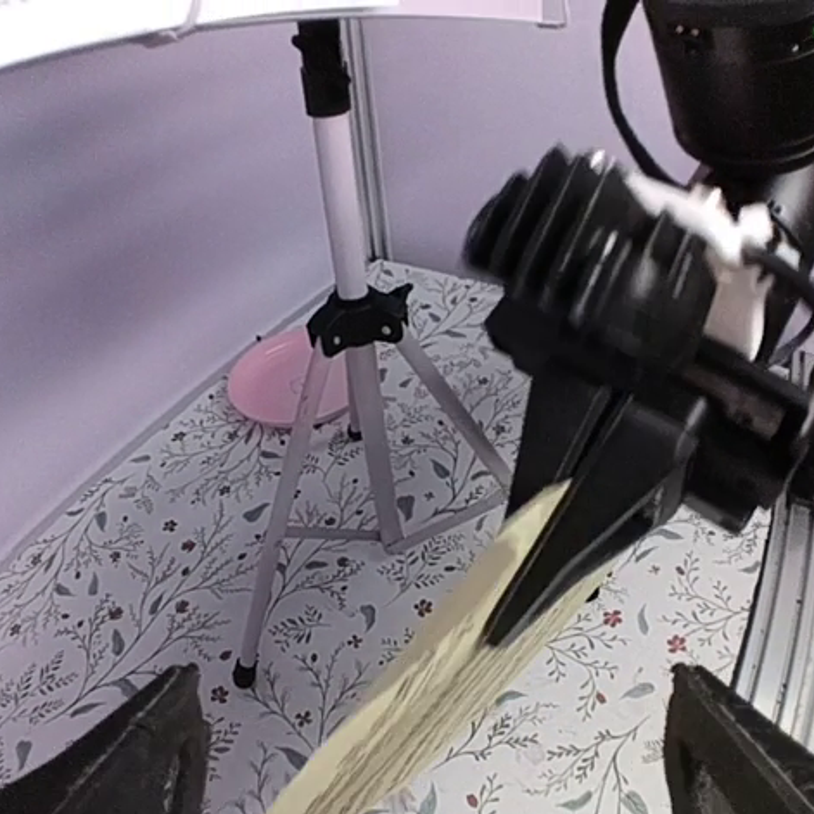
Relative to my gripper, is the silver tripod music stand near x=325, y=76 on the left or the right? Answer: left
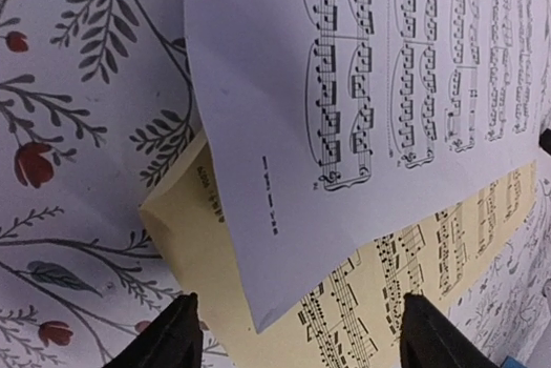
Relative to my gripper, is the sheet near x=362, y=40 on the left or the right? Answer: right
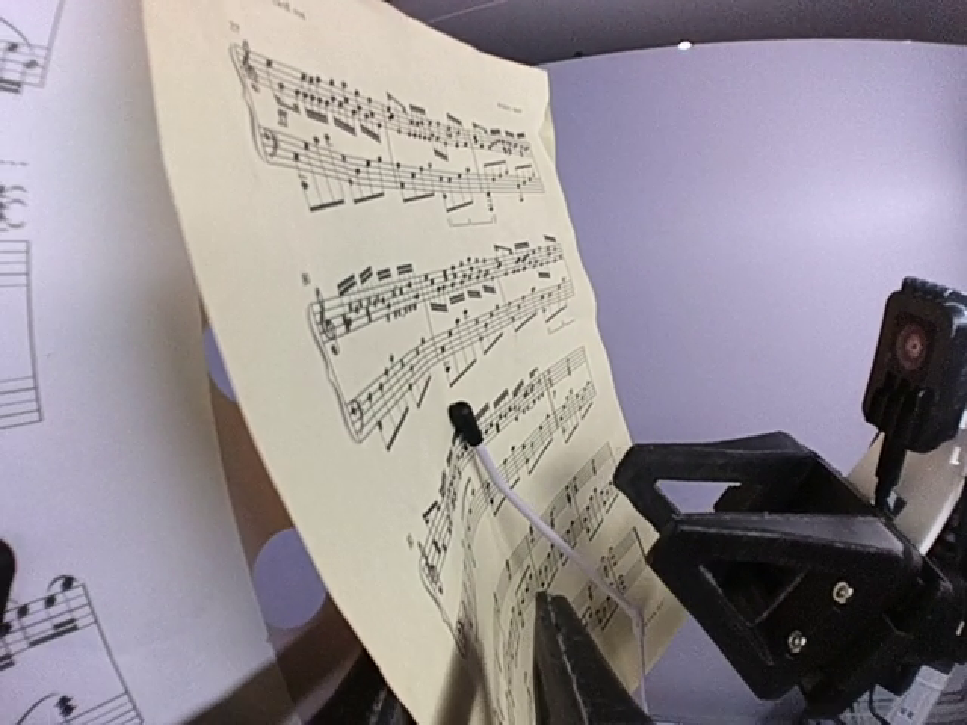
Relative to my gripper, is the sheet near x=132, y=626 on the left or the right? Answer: left
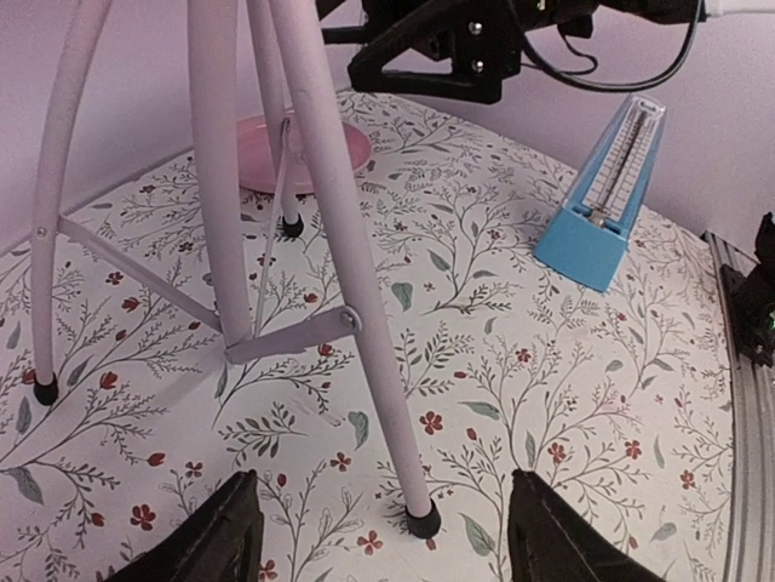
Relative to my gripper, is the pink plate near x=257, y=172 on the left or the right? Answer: left
